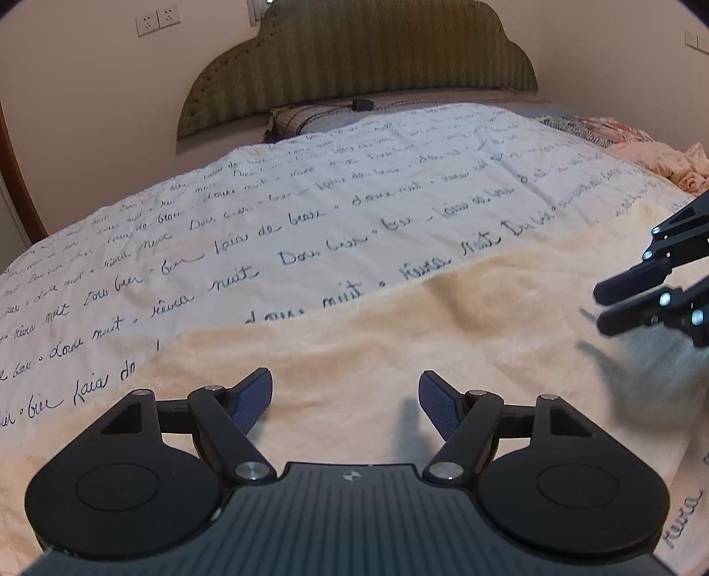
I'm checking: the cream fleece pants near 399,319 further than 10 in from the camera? no
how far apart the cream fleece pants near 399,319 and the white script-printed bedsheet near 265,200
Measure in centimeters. Estimated: 26.1 cm.
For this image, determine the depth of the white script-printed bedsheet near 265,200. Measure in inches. About 14.9 in.
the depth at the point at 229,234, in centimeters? The point at 229,234 sits about 32.6 cm away.
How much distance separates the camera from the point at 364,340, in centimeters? I'd say 18.5 cm.
